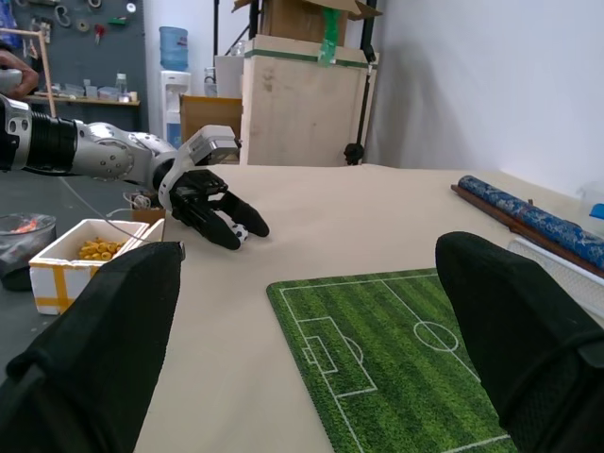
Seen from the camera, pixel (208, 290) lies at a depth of 33 cm.
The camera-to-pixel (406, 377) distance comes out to 25 cm.
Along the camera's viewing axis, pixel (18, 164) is 37 cm out.
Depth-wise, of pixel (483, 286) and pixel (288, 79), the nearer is pixel (483, 286).
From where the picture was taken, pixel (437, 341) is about 29 cm away.
